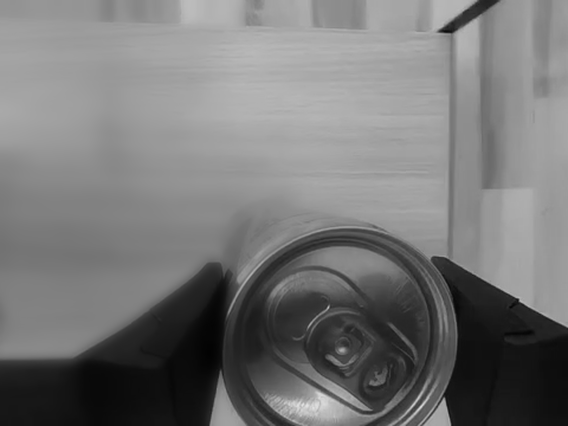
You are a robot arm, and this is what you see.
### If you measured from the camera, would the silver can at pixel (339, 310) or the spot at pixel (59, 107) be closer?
the silver can at pixel (339, 310)

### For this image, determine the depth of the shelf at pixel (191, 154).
223 mm

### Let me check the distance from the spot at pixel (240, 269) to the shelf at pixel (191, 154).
152 mm

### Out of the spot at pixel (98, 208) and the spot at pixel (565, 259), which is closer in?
the spot at pixel (98, 208)

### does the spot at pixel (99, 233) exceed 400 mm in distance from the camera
no

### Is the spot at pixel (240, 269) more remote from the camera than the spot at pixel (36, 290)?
no

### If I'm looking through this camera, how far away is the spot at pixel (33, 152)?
212 mm

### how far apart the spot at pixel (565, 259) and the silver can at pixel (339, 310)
306 mm

